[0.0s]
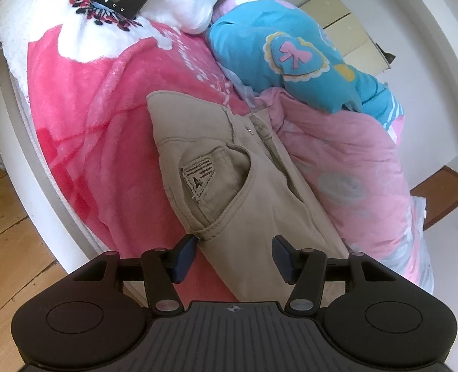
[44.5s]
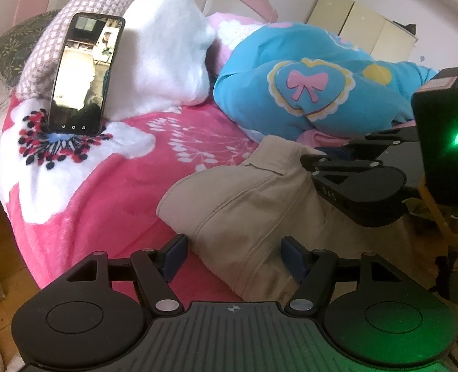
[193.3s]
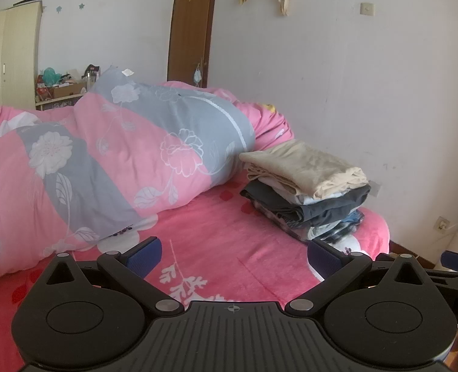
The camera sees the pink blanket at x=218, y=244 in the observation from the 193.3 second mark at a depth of 20.5 inches.
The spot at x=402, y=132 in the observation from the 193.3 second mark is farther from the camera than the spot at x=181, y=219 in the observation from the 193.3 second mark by 17.7 inches.
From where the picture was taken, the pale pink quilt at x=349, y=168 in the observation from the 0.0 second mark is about 17.6 inches away.
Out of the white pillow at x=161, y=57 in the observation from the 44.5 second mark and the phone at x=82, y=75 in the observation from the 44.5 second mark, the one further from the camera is the white pillow.
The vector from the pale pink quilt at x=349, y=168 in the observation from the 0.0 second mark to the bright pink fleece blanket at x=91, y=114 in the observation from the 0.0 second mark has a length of 18.7 inches.
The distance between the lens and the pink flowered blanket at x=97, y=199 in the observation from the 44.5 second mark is 6.6 inches.
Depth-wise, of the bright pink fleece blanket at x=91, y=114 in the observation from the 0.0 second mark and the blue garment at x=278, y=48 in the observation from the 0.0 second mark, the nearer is the bright pink fleece blanket.
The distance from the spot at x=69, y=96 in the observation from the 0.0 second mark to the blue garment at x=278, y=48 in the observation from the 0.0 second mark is 14.2 inches.
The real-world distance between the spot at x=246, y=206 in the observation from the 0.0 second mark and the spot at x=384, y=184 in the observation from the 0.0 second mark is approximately 16.6 inches.
